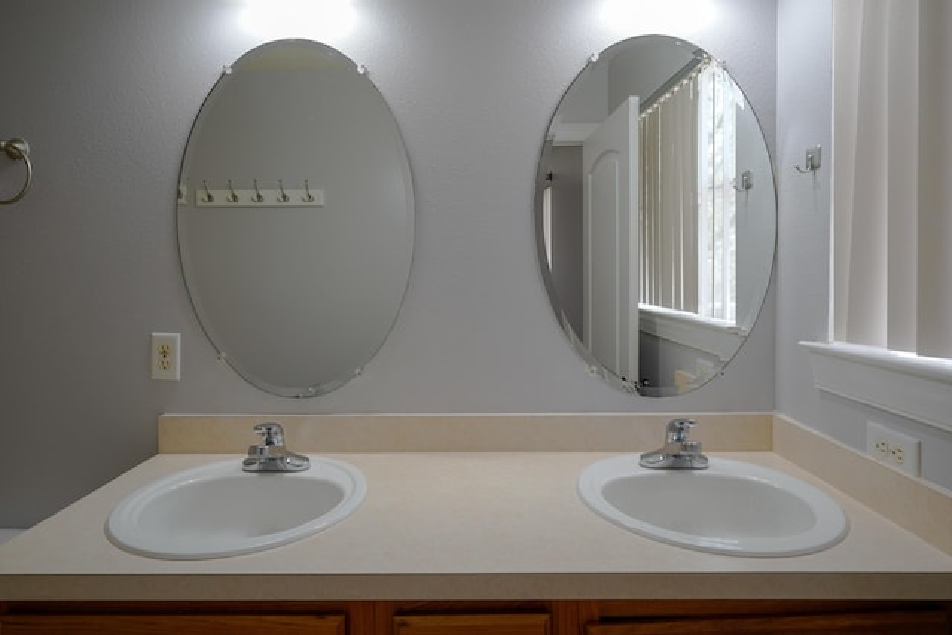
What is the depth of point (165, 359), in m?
1.476
